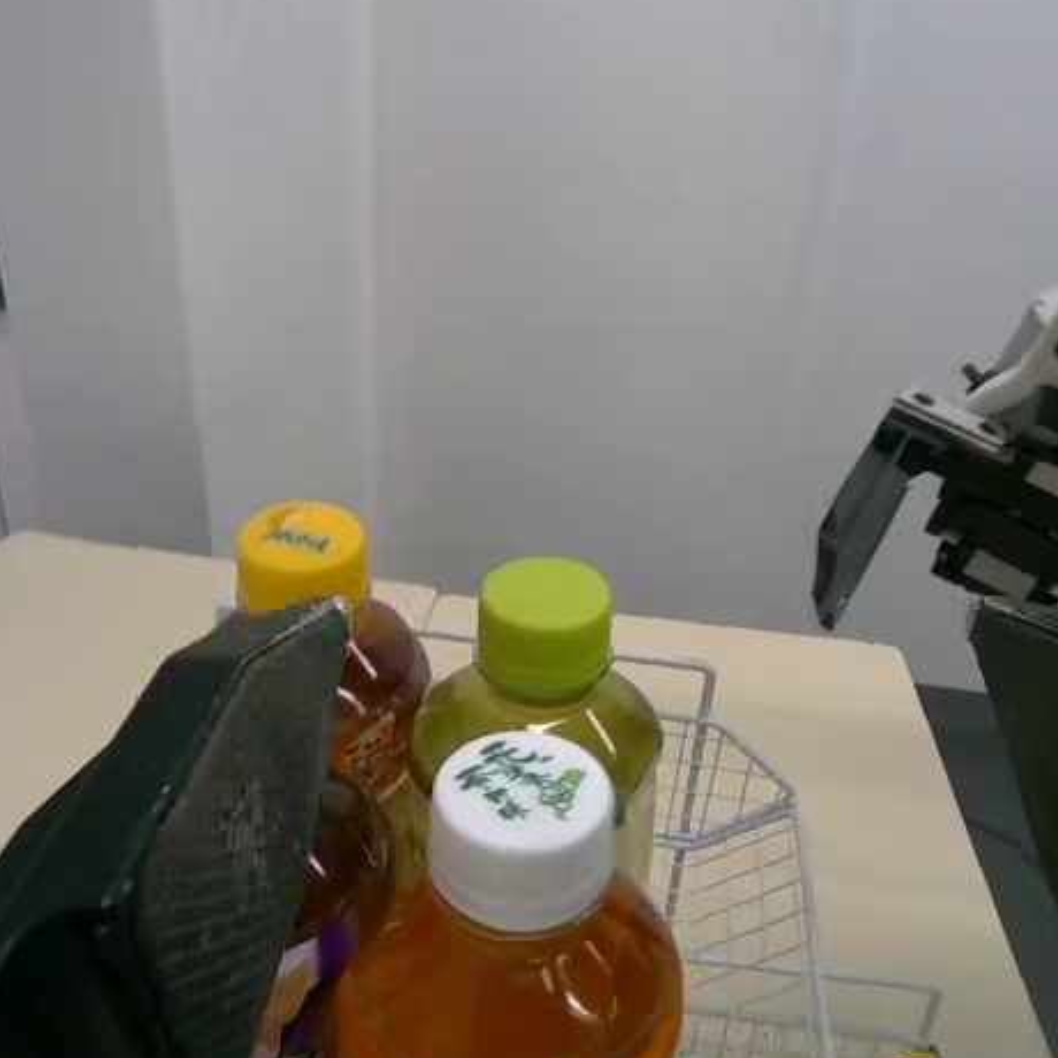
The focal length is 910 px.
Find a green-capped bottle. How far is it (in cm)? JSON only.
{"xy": [541, 675], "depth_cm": 19.2}
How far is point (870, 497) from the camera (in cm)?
24.7
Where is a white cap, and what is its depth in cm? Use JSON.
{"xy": [520, 852], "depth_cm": 13.7}
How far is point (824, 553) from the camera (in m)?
0.255
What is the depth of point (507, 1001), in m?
0.146
